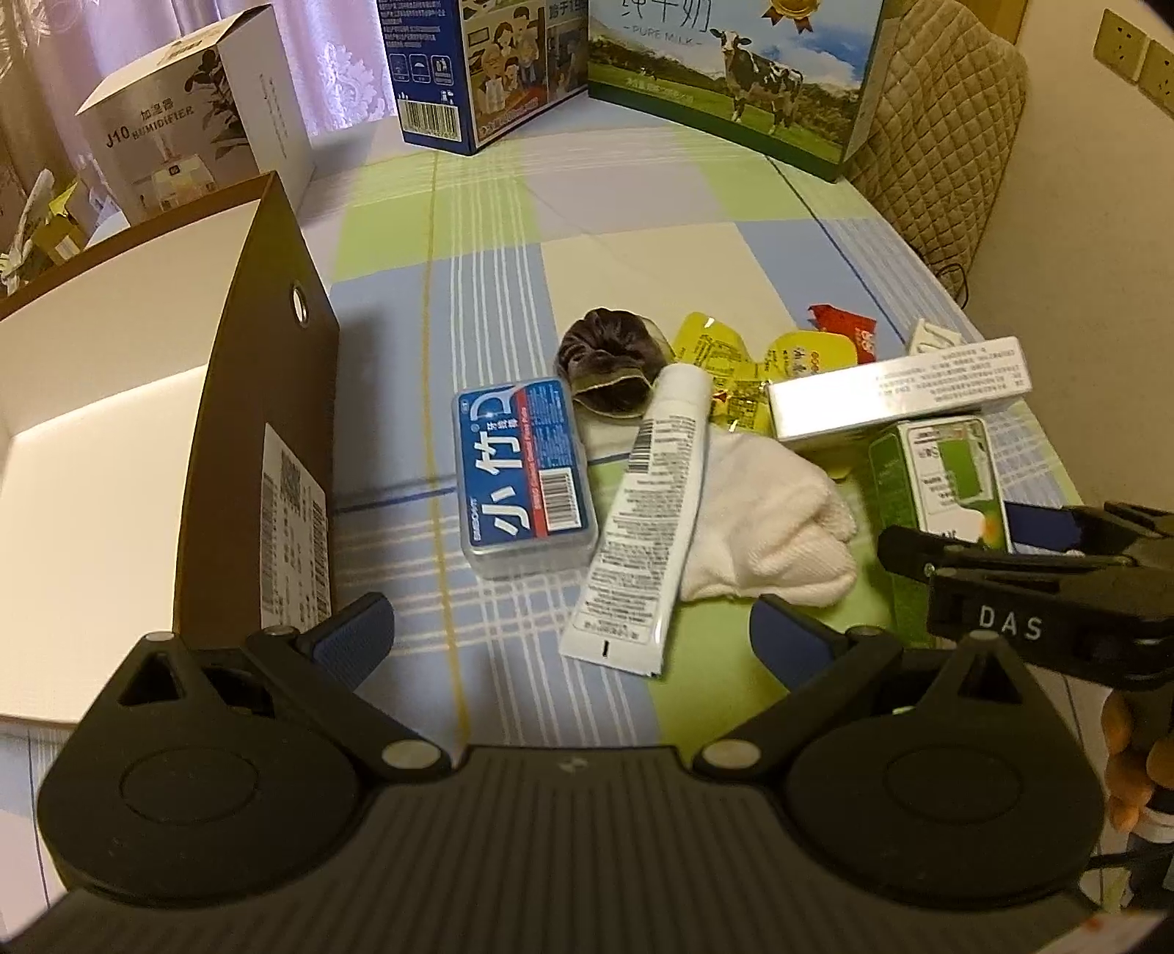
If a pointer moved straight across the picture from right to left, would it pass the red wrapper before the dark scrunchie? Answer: yes
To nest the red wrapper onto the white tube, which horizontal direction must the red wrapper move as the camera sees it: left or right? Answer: left
